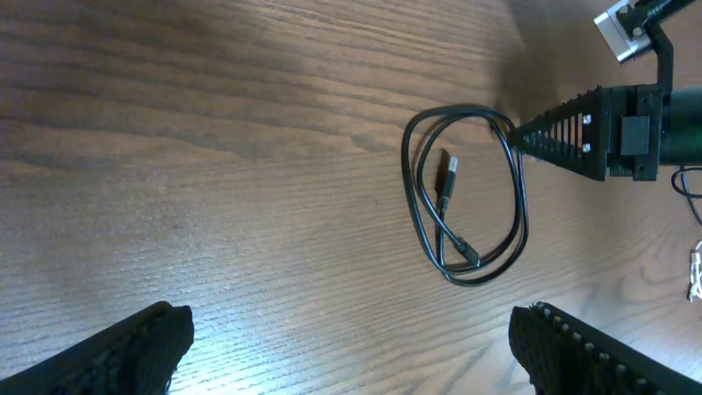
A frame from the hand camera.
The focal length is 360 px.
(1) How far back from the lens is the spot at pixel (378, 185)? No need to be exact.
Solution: 26cm
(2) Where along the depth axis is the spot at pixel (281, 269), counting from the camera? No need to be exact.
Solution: 22cm
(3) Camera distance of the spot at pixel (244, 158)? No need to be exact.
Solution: 21cm
